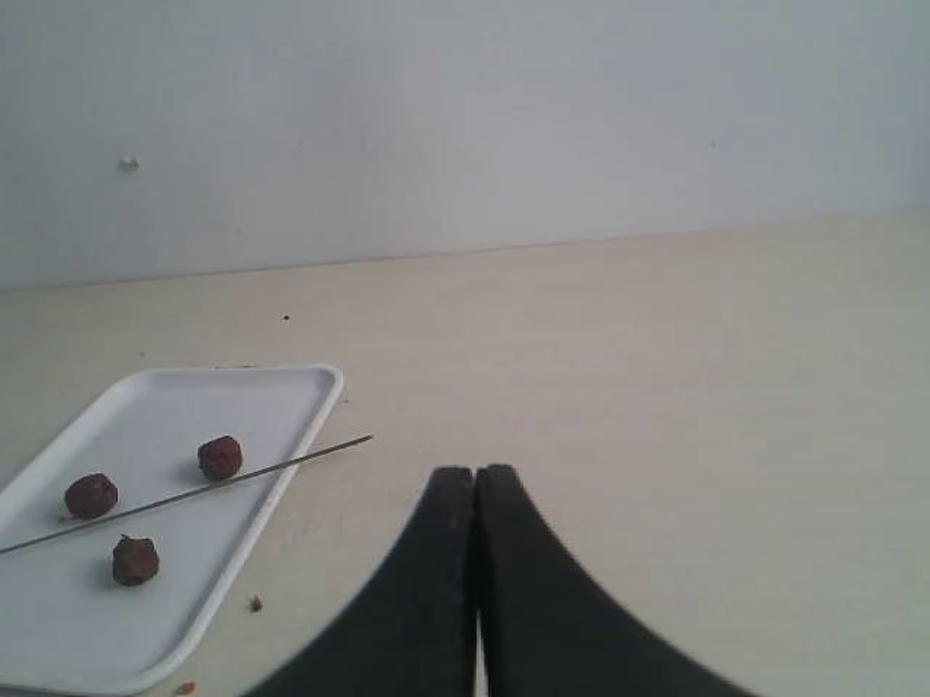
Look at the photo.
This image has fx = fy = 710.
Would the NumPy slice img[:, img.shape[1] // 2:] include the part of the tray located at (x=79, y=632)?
No.
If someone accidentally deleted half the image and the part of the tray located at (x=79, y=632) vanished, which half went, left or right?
Left.
